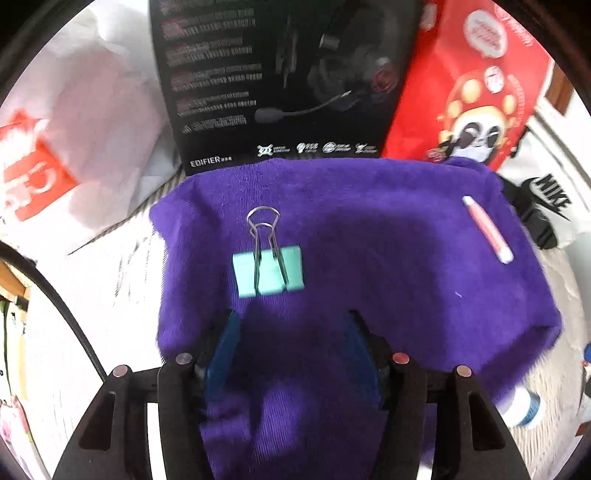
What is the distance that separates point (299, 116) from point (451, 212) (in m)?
0.177

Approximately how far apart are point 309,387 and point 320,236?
9.8 centimetres

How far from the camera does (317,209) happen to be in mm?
163

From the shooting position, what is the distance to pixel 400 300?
0.140 m

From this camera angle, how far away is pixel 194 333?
110mm

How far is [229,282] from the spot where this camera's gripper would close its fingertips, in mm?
43

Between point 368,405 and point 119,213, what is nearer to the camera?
point 368,405

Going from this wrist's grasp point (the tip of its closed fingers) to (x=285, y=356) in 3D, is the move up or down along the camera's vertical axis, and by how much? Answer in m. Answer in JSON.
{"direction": "down", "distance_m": 0.022}

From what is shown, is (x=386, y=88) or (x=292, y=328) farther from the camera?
(x=386, y=88)

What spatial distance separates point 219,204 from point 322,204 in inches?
2.97

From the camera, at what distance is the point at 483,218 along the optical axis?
0.542 ft

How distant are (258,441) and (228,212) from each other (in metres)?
0.148

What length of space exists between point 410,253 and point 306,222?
3.28 inches

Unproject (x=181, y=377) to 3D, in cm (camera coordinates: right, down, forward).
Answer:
(-3.7, 4.1, 6.2)

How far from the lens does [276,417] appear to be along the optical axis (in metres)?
0.102

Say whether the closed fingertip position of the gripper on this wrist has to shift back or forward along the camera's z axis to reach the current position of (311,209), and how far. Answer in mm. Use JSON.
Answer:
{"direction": "forward", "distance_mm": 32}

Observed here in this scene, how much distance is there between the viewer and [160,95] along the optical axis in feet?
0.487

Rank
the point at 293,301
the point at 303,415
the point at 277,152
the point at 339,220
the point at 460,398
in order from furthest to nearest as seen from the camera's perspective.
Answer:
1. the point at 277,152
2. the point at 339,220
3. the point at 293,301
4. the point at 303,415
5. the point at 460,398

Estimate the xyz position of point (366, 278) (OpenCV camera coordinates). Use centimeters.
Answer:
(5.0, 1.5, 14.5)

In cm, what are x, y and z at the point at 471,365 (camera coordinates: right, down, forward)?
(13.5, 8.2, 11.5)

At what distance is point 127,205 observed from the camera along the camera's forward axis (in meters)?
0.178

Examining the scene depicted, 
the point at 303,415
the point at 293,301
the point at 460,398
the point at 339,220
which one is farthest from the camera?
the point at 339,220

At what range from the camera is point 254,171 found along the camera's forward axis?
162mm

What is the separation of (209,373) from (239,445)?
6.6 cm

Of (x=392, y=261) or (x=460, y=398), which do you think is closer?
(x=460, y=398)

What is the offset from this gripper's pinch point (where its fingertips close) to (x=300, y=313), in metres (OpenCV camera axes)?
(0.006, -0.001, 0.001)

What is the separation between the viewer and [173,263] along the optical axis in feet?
0.413
